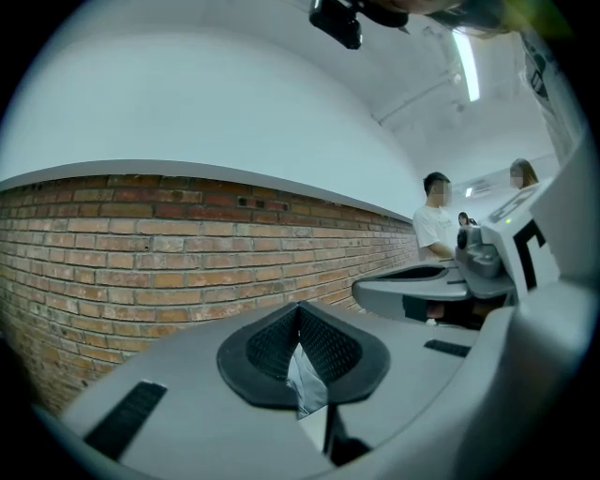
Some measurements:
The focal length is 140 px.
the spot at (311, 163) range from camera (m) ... 0.572
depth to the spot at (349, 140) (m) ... 0.815
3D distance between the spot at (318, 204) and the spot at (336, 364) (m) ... 0.725
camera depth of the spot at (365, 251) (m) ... 0.908
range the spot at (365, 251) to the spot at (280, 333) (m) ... 0.952
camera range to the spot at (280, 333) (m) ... 0.083
